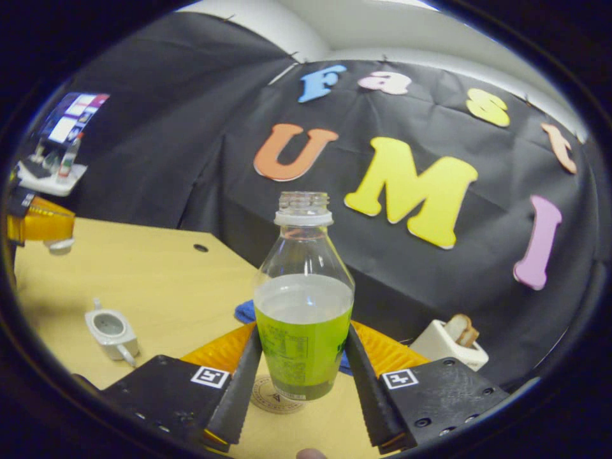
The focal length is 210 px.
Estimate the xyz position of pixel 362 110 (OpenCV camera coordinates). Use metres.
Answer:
(0.236, -0.572, 0.701)

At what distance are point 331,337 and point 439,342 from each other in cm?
36.2

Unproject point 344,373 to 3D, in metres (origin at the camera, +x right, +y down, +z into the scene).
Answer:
(0.075, 0.319, 0.300)

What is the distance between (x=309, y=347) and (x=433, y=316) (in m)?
0.507

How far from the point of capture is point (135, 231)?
538 mm

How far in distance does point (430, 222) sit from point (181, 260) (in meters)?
0.726

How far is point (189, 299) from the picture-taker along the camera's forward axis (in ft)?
1.190

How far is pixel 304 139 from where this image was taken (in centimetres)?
78.5

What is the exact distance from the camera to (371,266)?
0.539m

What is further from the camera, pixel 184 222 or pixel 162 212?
pixel 184 222

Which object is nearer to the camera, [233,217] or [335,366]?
[335,366]

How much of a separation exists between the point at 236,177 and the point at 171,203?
407 mm

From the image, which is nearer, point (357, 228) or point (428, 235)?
point (428, 235)

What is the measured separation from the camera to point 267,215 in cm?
74.3

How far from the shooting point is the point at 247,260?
0.754 metres

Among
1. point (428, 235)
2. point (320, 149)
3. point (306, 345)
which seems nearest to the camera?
point (306, 345)

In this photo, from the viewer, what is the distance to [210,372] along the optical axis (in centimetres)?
6.0

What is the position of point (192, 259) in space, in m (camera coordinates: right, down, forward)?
(-0.353, 0.102, 0.561)

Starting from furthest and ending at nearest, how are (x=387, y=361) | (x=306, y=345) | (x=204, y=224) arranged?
1. (x=204, y=224)
2. (x=306, y=345)
3. (x=387, y=361)

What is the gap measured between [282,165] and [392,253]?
1.847 ft

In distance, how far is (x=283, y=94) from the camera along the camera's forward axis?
0.992 m

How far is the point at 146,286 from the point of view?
12.63 inches

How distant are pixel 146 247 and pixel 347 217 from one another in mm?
627
